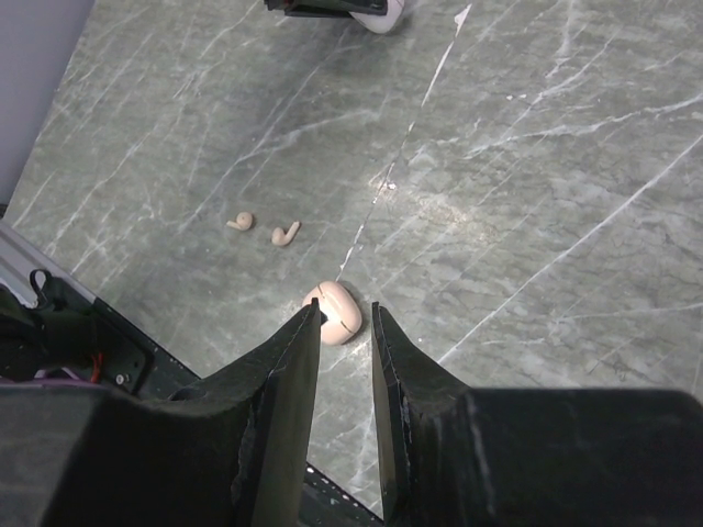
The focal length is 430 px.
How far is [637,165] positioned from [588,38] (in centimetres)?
11.1

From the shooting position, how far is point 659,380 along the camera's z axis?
0.969ft

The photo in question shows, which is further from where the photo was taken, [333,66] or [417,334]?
[333,66]

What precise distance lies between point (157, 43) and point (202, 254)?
279mm

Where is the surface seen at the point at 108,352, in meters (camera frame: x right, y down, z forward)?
(-0.280, 0.102, 0.478)

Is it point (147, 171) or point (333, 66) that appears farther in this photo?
point (147, 171)

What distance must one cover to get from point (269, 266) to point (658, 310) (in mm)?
324

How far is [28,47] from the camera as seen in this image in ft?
1.876

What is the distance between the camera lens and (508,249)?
0.343 metres

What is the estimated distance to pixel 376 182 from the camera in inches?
15.47

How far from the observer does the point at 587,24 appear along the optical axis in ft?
1.118

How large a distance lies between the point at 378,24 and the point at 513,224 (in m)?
0.220

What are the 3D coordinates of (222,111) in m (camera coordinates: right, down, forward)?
(-0.150, -0.164, 0.471)

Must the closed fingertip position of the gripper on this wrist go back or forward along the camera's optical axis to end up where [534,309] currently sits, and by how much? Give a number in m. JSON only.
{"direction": "forward", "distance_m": 0.182}

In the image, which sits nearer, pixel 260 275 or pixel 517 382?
pixel 517 382

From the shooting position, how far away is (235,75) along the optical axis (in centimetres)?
47.0

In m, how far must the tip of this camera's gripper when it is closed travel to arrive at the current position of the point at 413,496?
0.089

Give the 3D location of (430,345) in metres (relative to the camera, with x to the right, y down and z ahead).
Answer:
(0.058, 0.069, 0.357)

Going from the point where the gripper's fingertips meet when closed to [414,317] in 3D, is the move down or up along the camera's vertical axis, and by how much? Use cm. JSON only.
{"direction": "down", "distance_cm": 2.9}

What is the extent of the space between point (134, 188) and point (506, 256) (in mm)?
425

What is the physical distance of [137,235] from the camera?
497mm

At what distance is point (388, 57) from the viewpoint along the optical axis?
1.322 ft

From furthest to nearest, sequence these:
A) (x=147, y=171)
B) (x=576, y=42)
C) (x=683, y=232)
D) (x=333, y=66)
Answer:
(x=147, y=171) > (x=333, y=66) > (x=576, y=42) > (x=683, y=232)

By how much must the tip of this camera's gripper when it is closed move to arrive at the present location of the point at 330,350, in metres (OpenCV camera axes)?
(-0.021, 0.062, 0.241)

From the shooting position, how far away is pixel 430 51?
0.388 meters

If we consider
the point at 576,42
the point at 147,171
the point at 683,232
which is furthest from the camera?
the point at 147,171

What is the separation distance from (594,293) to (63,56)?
2.404ft
